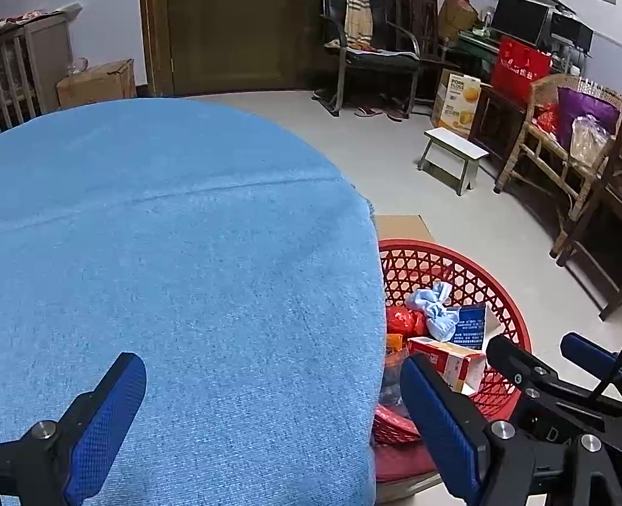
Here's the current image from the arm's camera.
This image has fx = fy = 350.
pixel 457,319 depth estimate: 38 cm
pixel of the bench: 457,144
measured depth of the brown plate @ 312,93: brown plate not visible
